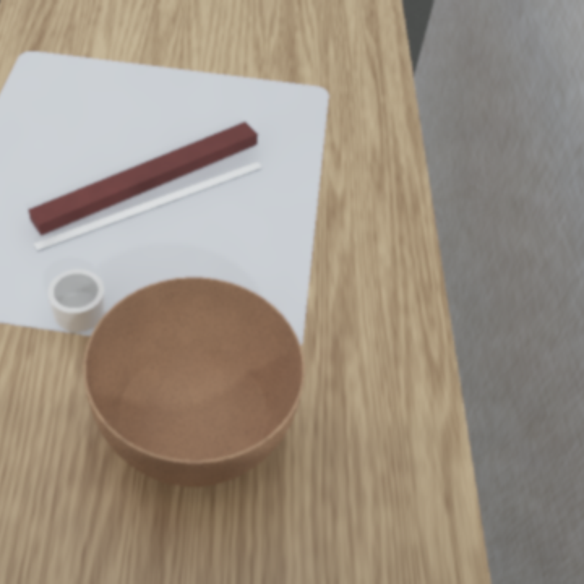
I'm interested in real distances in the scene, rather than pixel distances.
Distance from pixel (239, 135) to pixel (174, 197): 118mm
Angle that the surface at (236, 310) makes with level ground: 82 degrees
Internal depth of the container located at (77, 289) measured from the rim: 28mm
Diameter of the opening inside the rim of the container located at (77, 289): 44mm
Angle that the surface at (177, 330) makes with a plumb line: 24 degrees
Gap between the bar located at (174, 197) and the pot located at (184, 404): 165mm
